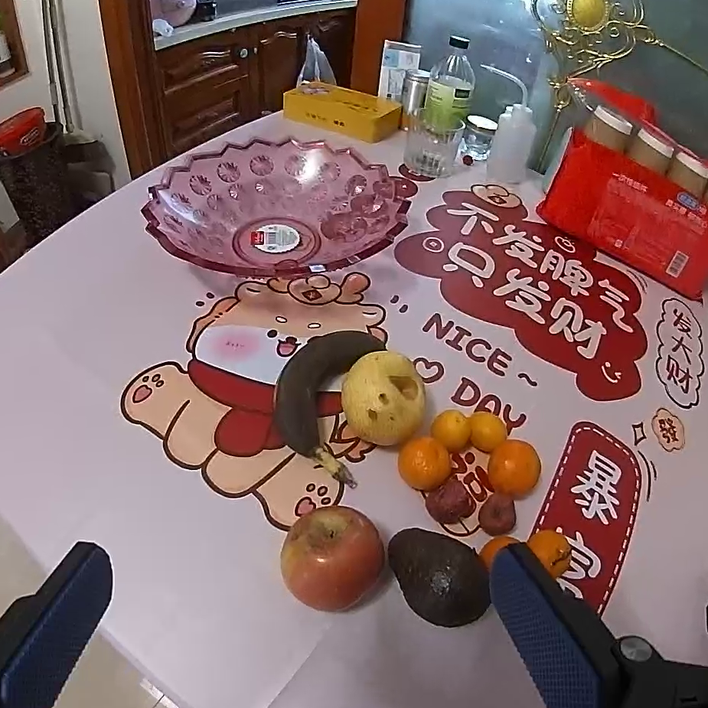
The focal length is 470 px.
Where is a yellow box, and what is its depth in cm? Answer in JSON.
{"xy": [342, 112], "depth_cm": 64.0}
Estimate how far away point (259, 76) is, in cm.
147.9
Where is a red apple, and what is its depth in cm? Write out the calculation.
Pixel: (334, 560)
Opposite edges: (294, 597), (370, 520)
Size in the image = sqrt((370 - 294)^2 + (597 - 520)^2) = 108 px
True size ≈ 6.8 cm
Depth = focal length * true size / size in the image = 470 * 6.8 / 108 = 29.6 cm
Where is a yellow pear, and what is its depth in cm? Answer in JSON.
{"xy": [384, 399], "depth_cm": 33.2}
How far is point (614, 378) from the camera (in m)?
0.42
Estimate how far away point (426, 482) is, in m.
0.34
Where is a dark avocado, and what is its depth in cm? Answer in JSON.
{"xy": [438, 579], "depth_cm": 27.5}
